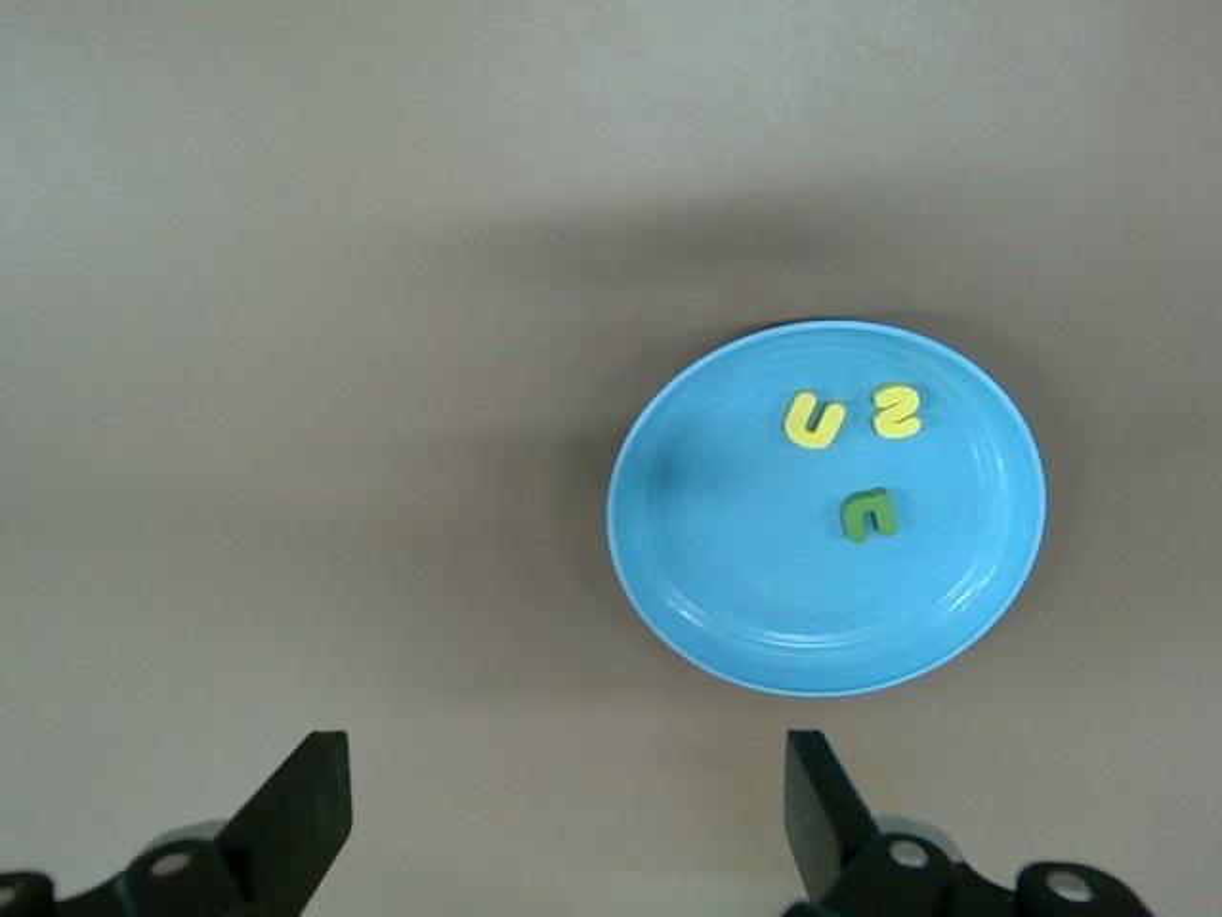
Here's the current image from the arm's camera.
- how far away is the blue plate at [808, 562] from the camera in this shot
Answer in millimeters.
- 370 millimeters.
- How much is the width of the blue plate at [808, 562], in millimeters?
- 194 millimeters.
